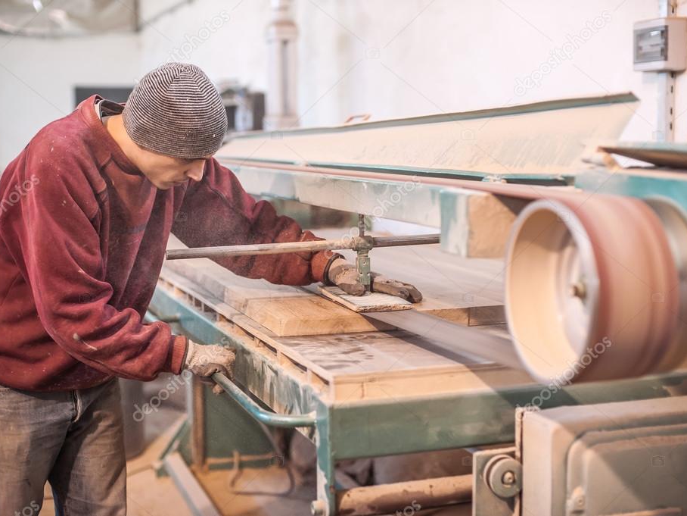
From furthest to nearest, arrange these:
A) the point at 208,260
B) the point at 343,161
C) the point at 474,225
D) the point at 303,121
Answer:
the point at 303,121 > the point at 208,260 > the point at 343,161 > the point at 474,225

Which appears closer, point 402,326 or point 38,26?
point 402,326

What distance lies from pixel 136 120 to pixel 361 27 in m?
3.61

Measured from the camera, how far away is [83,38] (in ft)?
30.6

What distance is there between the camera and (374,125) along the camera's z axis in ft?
8.41

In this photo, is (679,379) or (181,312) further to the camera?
(181,312)

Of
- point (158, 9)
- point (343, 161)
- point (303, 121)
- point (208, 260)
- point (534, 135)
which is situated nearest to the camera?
point (534, 135)

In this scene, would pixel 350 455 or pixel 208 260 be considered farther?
pixel 208 260

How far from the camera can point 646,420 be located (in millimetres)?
1564

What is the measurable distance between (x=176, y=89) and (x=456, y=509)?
212cm

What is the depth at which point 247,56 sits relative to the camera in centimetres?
725

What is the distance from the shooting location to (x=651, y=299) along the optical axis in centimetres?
117

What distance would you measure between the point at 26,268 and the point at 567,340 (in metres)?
1.22

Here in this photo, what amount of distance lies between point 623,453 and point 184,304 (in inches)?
59.8

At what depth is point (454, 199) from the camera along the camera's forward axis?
1421 mm

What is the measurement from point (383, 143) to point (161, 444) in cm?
212

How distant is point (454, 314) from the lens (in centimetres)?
197

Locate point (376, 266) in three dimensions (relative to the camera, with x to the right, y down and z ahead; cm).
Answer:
(12, 3, 276)

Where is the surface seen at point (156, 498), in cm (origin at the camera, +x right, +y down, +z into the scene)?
(-77, 99, 322)

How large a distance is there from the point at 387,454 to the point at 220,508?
178cm

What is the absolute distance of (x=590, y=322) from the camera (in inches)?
45.0

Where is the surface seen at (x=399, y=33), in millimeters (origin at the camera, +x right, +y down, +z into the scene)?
(325, -1308, 4576)

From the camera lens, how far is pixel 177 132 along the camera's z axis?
170cm
